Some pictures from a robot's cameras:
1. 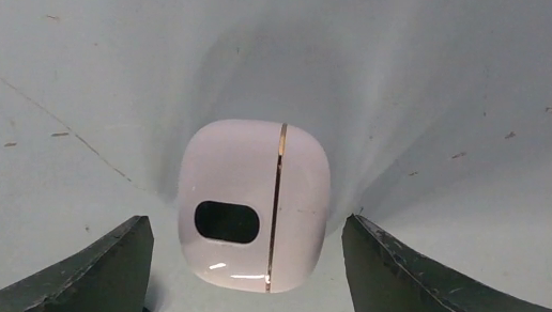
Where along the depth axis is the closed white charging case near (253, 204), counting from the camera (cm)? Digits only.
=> 12.6
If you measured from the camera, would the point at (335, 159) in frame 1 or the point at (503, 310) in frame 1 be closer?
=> point at (503, 310) in frame 1
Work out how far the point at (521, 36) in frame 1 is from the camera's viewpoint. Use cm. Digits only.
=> 13.2
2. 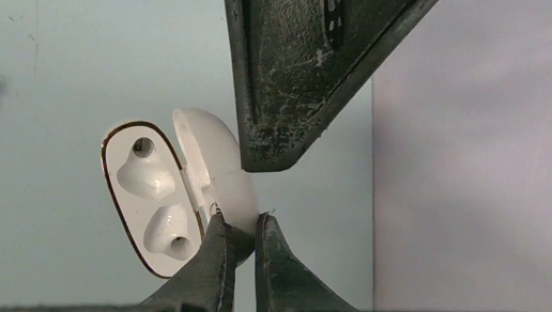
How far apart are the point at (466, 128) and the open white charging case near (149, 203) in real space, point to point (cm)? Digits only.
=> 42.7
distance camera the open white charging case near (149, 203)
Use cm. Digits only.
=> 14.3
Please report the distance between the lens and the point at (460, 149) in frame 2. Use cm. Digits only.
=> 49.8
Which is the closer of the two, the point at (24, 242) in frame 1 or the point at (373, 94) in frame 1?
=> point at (373, 94) in frame 1
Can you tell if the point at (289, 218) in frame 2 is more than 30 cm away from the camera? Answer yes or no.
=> yes
